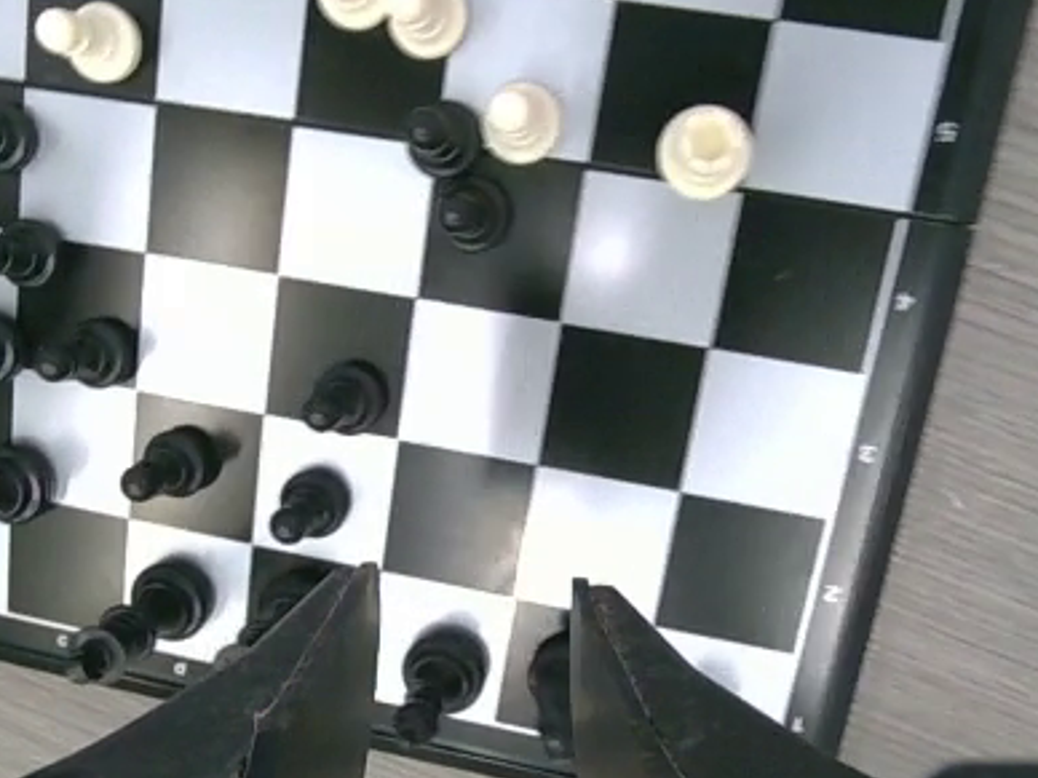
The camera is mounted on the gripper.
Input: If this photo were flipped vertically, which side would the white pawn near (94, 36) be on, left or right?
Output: left
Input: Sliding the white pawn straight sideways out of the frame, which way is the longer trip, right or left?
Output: right
